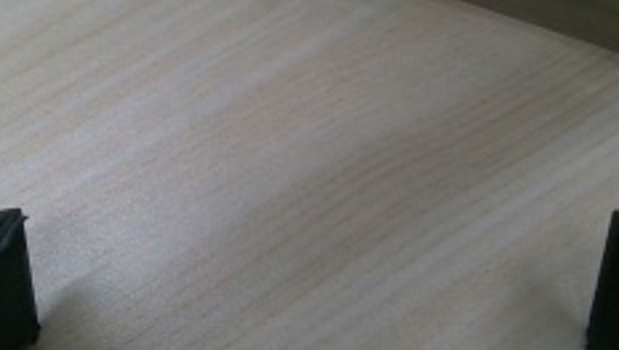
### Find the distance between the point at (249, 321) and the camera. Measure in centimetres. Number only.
10

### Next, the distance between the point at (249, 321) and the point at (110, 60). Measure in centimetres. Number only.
6

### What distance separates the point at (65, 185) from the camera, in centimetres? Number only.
11

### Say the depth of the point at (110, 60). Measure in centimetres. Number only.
12

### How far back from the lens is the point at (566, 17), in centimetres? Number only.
14

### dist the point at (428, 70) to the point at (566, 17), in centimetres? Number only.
4

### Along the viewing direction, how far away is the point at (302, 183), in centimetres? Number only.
11

